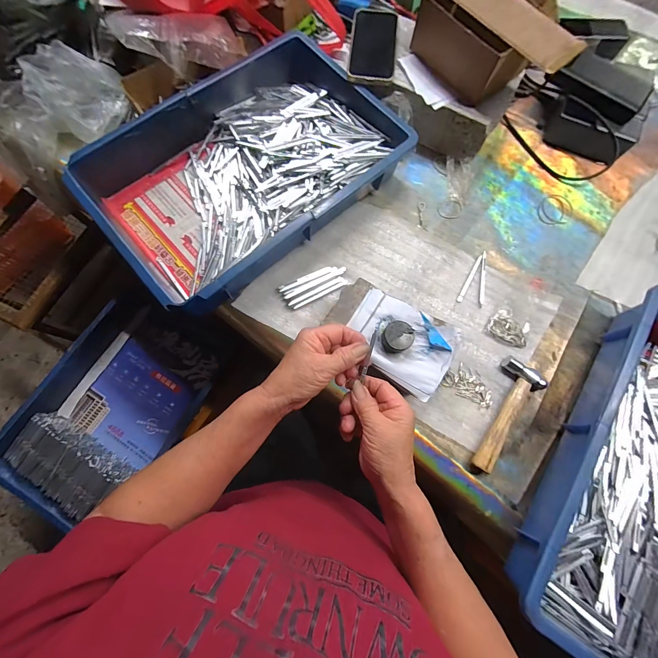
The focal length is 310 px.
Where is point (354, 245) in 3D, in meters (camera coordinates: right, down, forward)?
(0.040, -0.131, 0.483)

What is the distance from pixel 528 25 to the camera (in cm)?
40.9

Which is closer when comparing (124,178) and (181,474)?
(181,474)

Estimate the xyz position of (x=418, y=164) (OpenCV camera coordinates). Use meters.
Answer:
(0.153, -0.283, 0.528)

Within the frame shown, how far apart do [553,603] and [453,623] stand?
0.17 meters

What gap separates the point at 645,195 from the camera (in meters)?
0.50

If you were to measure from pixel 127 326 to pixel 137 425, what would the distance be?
0.719 ft

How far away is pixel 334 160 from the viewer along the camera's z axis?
47.4 cm

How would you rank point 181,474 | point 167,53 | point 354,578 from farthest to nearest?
point 167,53 → point 181,474 → point 354,578

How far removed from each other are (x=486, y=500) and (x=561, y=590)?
10.2 cm

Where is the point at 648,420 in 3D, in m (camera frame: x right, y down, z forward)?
(0.413, 0.118, 0.398)

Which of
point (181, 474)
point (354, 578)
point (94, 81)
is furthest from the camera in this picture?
point (94, 81)

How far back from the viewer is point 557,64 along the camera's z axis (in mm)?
388

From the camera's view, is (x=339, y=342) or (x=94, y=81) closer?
(x=339, y=342)

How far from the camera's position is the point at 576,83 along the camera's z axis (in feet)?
1.69

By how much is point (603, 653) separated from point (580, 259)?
1.591 feet

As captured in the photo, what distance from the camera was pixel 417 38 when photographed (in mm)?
462

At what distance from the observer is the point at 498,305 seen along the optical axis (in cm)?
45.8

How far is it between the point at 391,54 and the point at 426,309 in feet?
1.27

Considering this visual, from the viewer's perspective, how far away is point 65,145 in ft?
1.70

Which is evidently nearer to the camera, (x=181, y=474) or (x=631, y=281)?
(x=181, y=474)

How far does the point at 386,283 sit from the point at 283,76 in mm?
399

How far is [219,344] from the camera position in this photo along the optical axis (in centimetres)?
70.3
